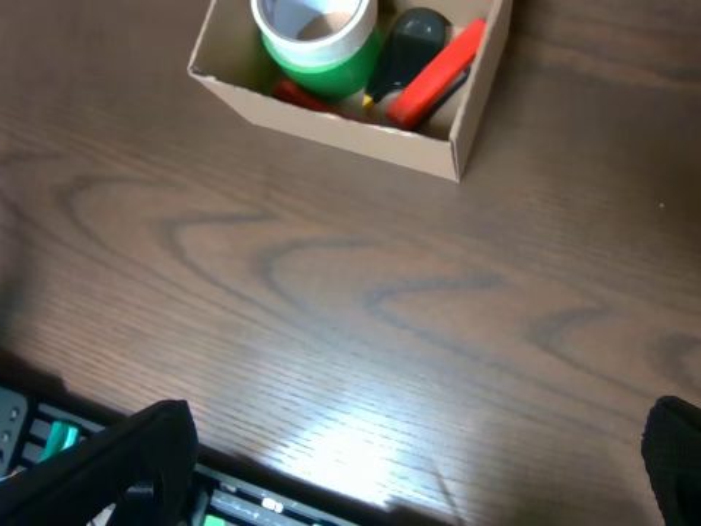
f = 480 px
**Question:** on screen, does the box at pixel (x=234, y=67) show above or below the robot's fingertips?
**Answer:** In the image, the box at pixel (x=234, y=67) is above the robot's fingertips.

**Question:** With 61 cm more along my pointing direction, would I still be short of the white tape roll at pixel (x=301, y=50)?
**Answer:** No

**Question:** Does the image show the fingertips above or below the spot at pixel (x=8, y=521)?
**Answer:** The fingertips appear above the spot at pixel (x=8, y=521) in the image.

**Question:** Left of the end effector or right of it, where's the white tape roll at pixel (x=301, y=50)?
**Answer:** That's left.

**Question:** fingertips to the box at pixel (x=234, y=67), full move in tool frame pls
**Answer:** It's 14.1 cm left, 5.6 cm up and 31.6 cm forward.

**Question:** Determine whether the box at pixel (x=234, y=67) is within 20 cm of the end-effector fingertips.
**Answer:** No

